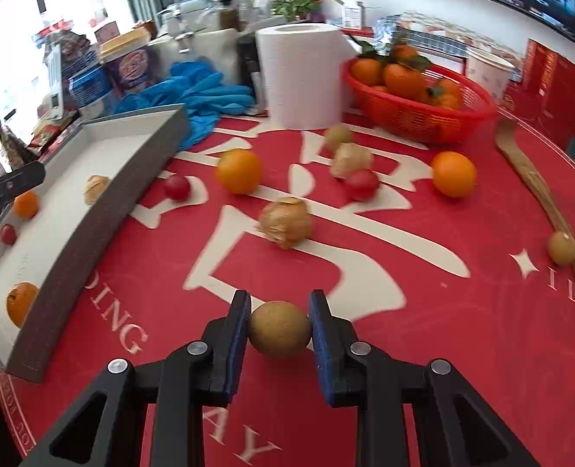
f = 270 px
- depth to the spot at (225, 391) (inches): 2.5
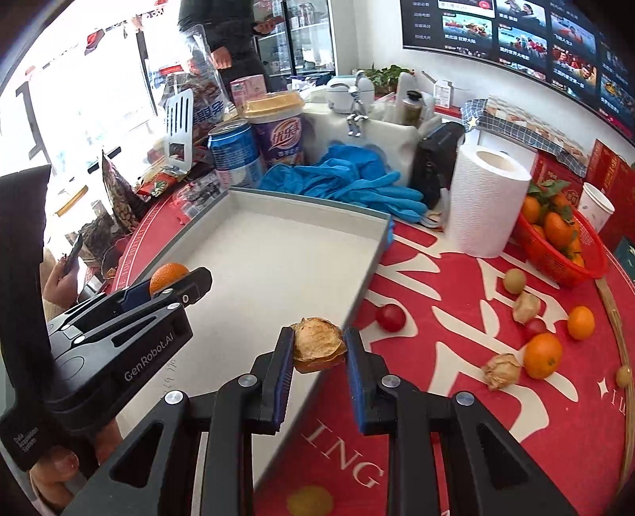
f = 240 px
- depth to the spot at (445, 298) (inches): 7.8
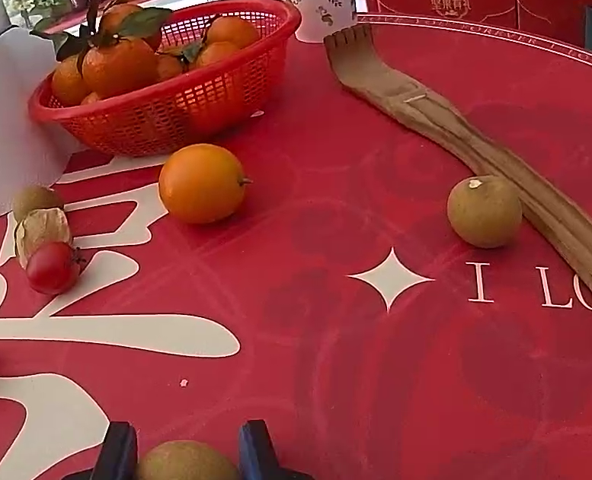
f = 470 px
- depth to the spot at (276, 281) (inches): 6.7
